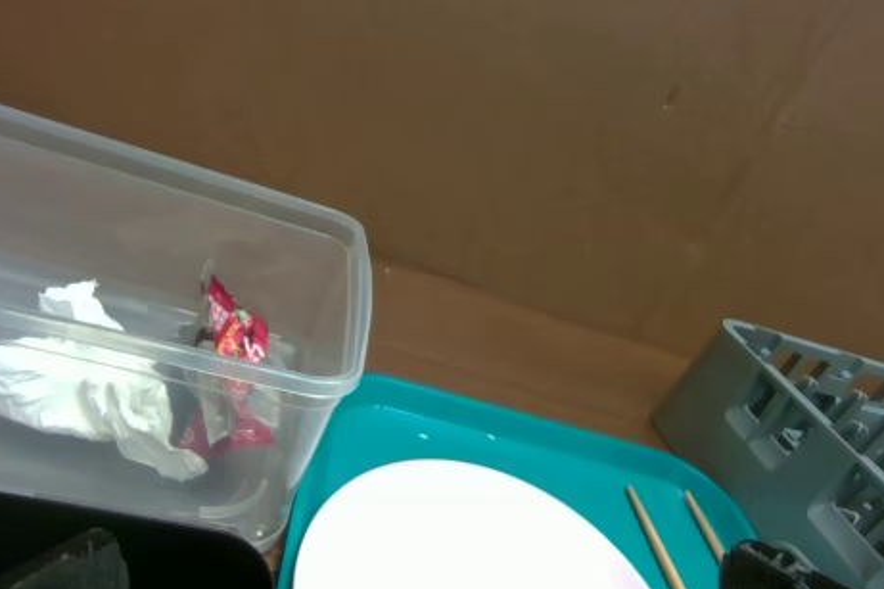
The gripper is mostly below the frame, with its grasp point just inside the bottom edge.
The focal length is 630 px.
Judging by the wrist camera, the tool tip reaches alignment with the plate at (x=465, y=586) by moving down.
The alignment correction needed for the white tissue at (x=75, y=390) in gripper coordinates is 0.157 metres left and 0.069 metres down.
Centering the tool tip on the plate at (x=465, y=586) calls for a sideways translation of 0.019 metres right.
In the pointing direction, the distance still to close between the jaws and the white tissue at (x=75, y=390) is 0.170 metres.
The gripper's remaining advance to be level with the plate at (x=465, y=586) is 0.148 metres.
